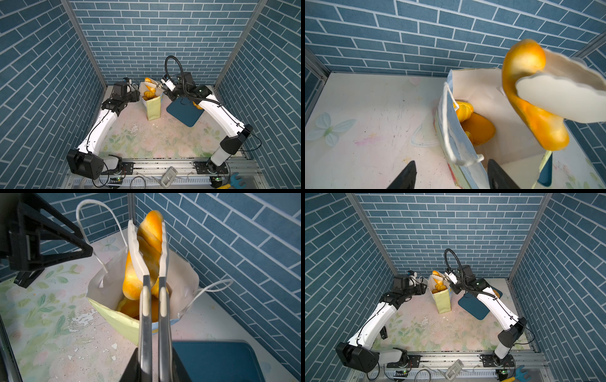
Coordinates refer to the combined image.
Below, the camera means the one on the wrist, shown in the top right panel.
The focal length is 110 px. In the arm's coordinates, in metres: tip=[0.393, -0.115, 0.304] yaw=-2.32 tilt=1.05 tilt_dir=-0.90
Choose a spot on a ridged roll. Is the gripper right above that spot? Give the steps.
Ridged roll: pixel (463, 111)
Going straight down, the gripper lands at: (426, 172)
Offset right in the image ~ 0.070 m
Offset up in the image ~ 0.125 m
Image right, in the arm's axes = (cos(yaw), sin(yaw)) = (cos(-2.32), sin(-2.32)) = (-0.681, -0.732)
Image up, in the arm's axes = (-sin(yaw), cos(yaw)) = (0.732, -0.681)
Move = offset right * image right + offset up * image up = 0.070 * (-0.681, -0.732) + 0.125 * (0.732, -0.681) = (0.044, -0.136) m
New position = tip + move = (0.393, -0.115) + (0.044, -0.136) = (0.437, -0.251) m
Distance to move = sqrt(0.044**2 + (-0.136)**2) = 0.143 m
Lined up (within 0.02 m)? 0.143 >= 0.02, so no
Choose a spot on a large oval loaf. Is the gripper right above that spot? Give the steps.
Large oval loaf: pixel (477, 130)
Going straight down, the gripper lands at: (426, 172)
Offset right in the image ~ 0.119 m
Offset up in the image ~ 0.088 m
Image right, in the arm's axes = (cos(yaw), sin(yaw)) = (cos(-2.32), sin(-2.32)) = (-0.681, -0.732)
Image up, in the arm's axes = (-sin(yaw), cos(yaw)) = (0.732, -0.681)
Move = offset right * image right + offset up * image up = 0.119 * (-0.681, -0.732) + 0.088 * (0.732, -0.681) = (-0.017, -0.147) m
New position = tip + move = (0.393, -0.115) + (-0.017, -0.147) = (0.376, -0.262) m
Distance to move = sqrt((-0.017)**2 + (-0.147)**2) = 0.148 m
Lined up (within 0.02 m)? 0.148 >= 0.02, so no
